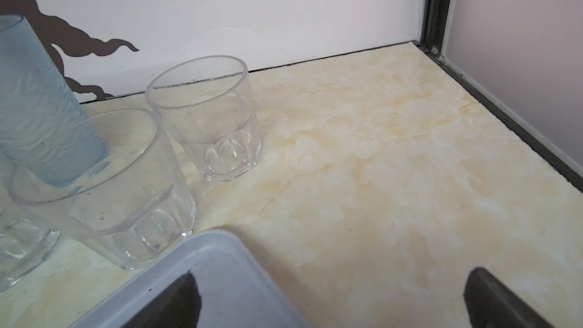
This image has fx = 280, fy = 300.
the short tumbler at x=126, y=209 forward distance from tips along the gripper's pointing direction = 0.075m.
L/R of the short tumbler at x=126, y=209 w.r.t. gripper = Left.
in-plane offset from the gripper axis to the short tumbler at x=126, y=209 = 0.129m to the left and 0.035m down.
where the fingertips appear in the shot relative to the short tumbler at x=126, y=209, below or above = Below.
